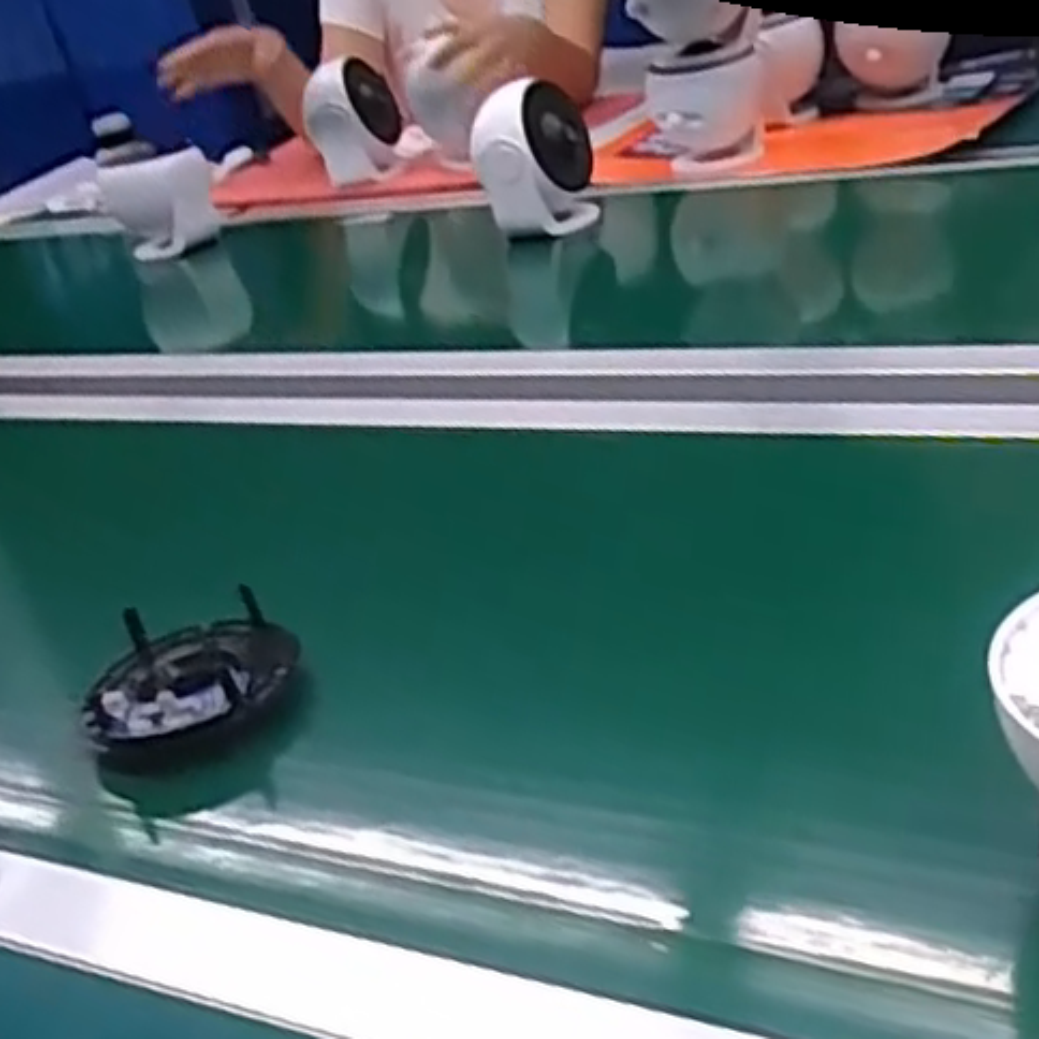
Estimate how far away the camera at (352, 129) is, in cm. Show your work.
Edges: (352, 56), (352, 185)
Real span ~ 14.4 cm
Span in pixels = 185 - 56 = 129 px
Focal length ~ 1360 px
Depth = focal length * real span / span in pixels = 1360 * 14.4 / 129 = 151.8 cm
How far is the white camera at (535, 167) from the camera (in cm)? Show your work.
Edges: (532, 78), (532, 237)
Real span ~ 14.5 cm
Span in pixels = 237 - 78 = 159 px
Depth = focal length * real span / span in pixels = 1360 * 14.5 / 159 = 124.0 cm
